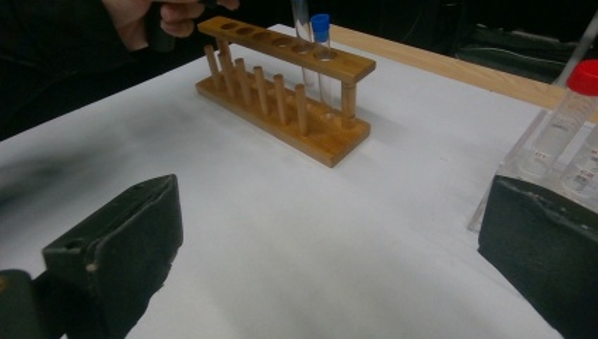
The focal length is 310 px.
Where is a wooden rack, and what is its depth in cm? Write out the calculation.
Pixel: (289, 110)
Endpoints: (268, 132), (295, 38)
Apparent size = sqrt((295 - 268)^2 + (132 - 38)^2) = 98 px
True size: about 10.3 cm
Distance = focal length * true size / apparent size = 310 * 10.3 / 98 = 32.6 cm
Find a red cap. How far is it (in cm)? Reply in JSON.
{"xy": [581, 82], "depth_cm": 16.5}
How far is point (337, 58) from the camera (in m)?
0.286
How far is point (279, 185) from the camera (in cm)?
29.6
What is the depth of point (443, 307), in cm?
20.4
